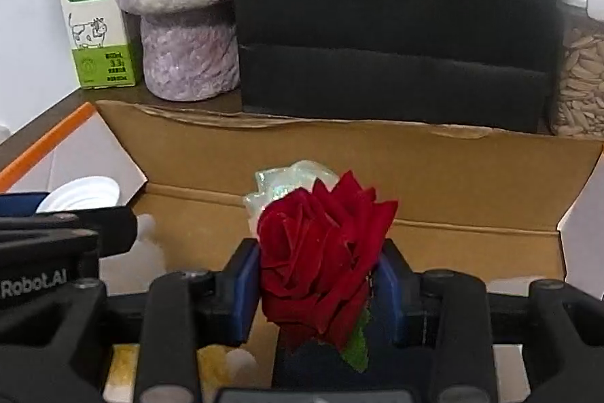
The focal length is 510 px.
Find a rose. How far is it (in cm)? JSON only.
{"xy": [325, 259], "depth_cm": 12.3}
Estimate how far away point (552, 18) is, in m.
0.333
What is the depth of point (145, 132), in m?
0.330
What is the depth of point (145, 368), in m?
0.063
